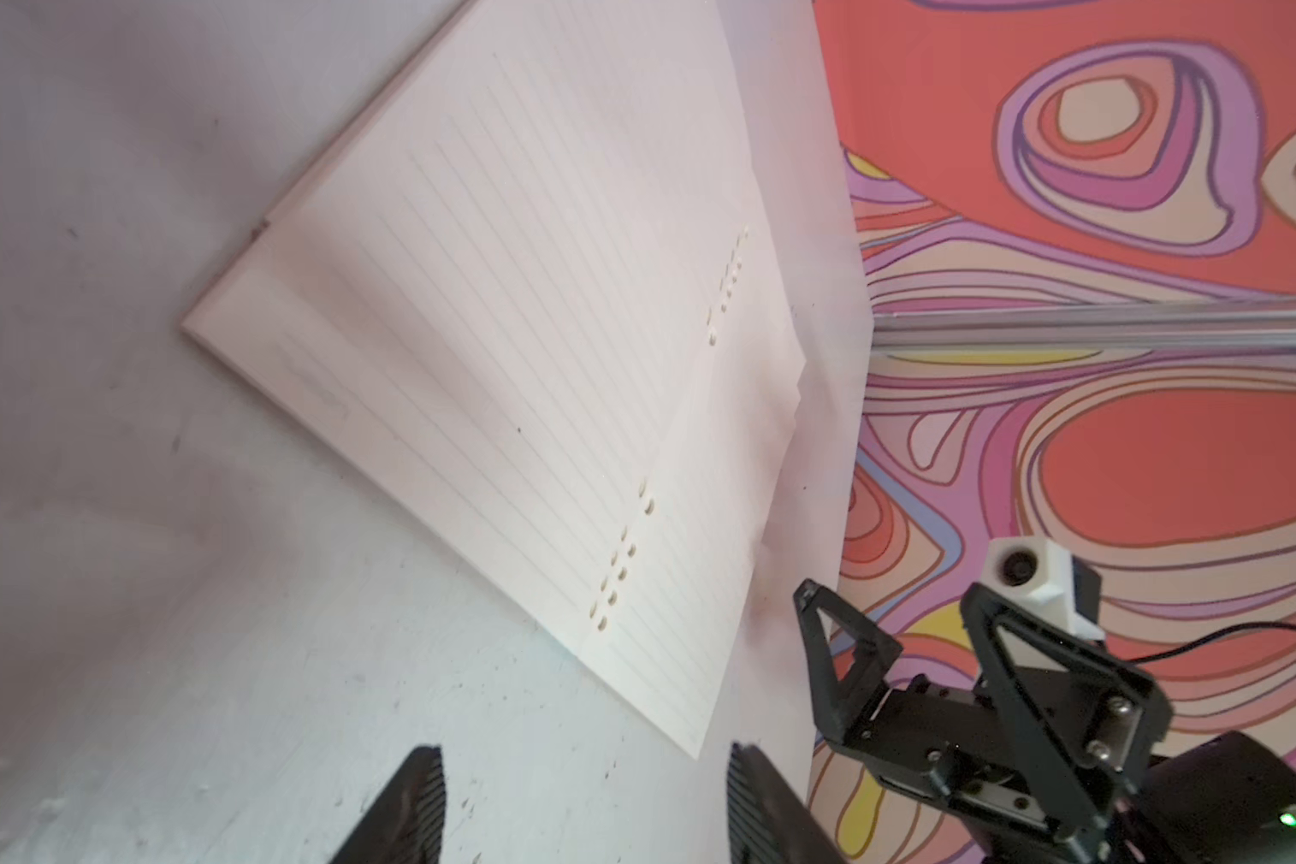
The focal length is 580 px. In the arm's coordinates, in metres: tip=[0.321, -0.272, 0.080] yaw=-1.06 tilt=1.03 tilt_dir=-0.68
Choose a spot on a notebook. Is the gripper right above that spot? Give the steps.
Notebook: pixel (505, 303)
Where the gripper would land: (344, 671)
Offset right in the picture ≈ 0.055 m
Offset up in the picture ≈ 0.079 m
Picture right, in the arm's axes = (cos(yaw), sin(yaw)) = (cos(-1.06), sin(-1.06)) = (0.489, -0.872)
Picture up, in the arm's axes = (-sin(yaw), cos(yaw)) = (0.872, 0.489)
Move = offset right × picture right + offset up × picture up = 0.055 × (0.489, -0.872) + 0.079 × (0.872, 0.489) = (0.096, -0.009) m
Target = tip + move = (0.321, -0.272) + (0.096, -0.009) = (0.417, -0.281) m
Length of the move = √(0.096² + (-0.009)²) = 0.096 m
Lined up (within 0.02 m)? 0.096 ≥ 0.02, so no
